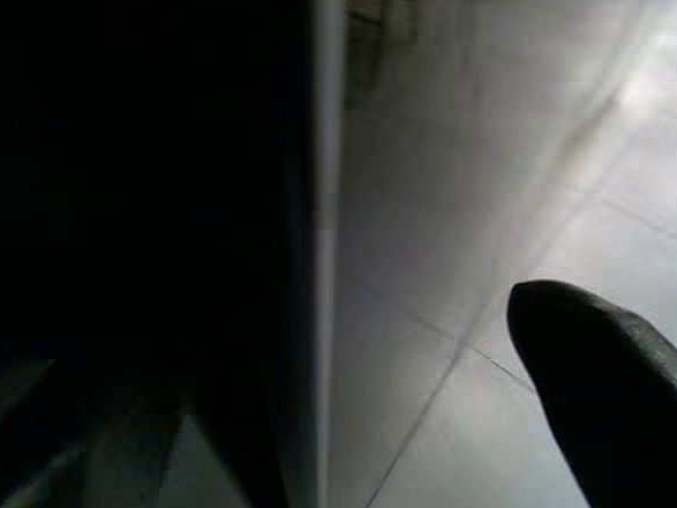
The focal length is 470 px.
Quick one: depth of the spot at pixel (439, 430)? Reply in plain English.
85.4 centimeters from the camera.
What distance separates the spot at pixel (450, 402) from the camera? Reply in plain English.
Estimated at 88.5 centimeters.
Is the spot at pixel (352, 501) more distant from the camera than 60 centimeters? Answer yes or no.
yes
